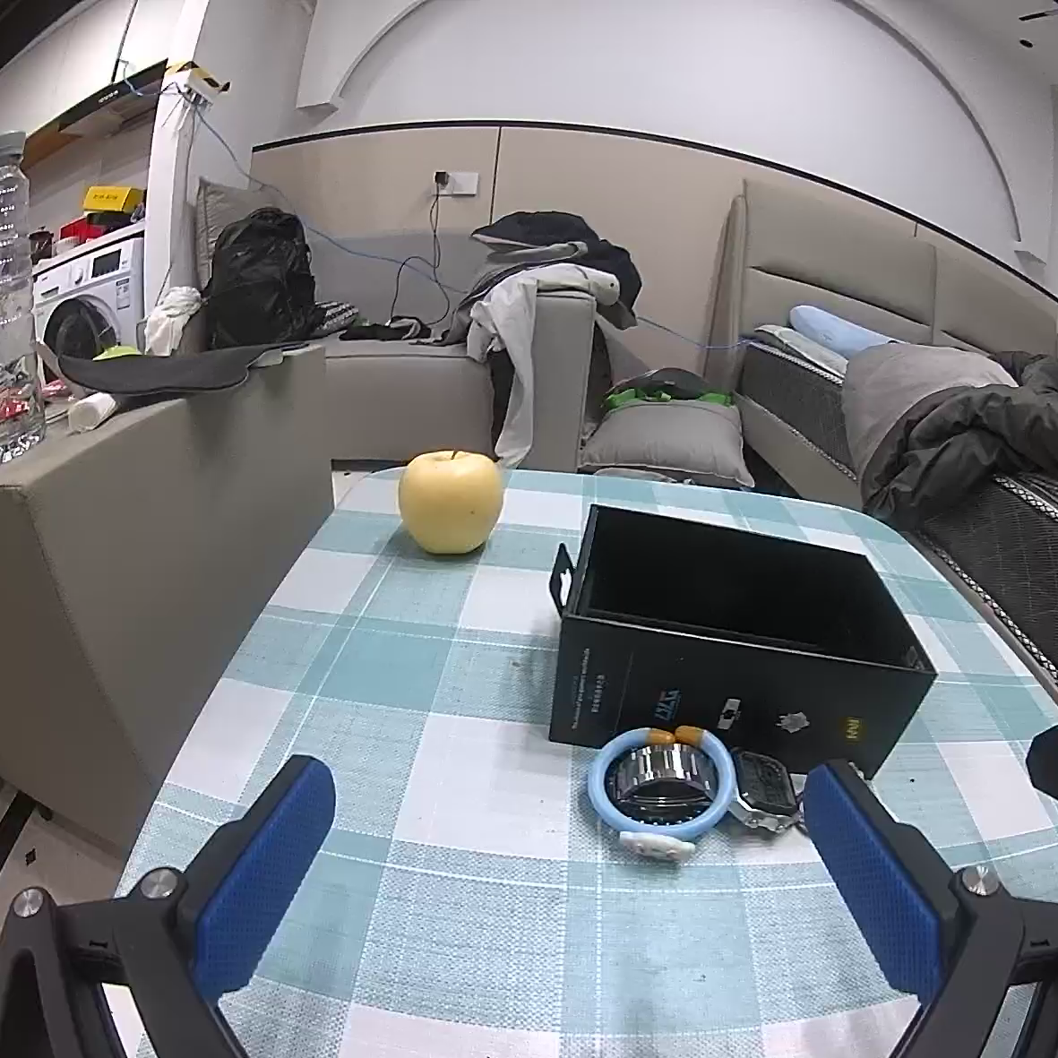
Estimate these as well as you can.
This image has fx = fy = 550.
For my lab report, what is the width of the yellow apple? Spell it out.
Three inches
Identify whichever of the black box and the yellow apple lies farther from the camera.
The yellow apple
